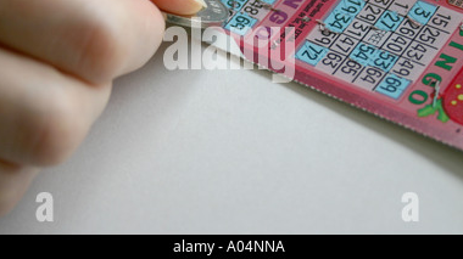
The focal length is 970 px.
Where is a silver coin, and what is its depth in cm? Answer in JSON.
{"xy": [204, 15], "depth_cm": 22.5}
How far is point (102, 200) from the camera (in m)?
0.207
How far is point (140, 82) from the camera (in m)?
0.224
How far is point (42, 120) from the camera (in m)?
0.188
